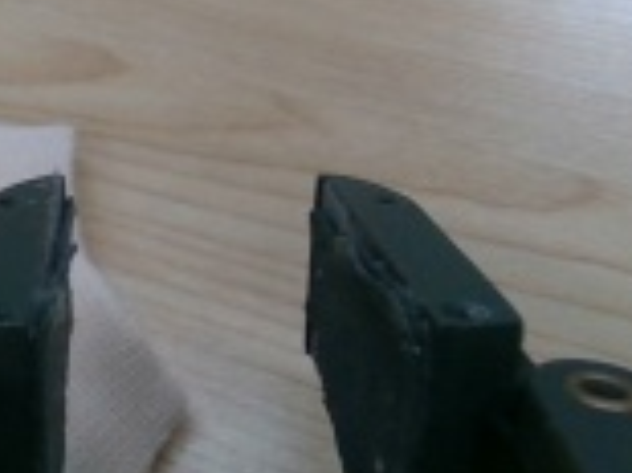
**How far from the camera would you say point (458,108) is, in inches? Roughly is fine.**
6

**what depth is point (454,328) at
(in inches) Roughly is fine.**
3

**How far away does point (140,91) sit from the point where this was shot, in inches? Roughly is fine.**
6

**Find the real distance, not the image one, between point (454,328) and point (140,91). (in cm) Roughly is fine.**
10

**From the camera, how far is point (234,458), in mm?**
126

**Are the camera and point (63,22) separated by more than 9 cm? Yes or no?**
yes

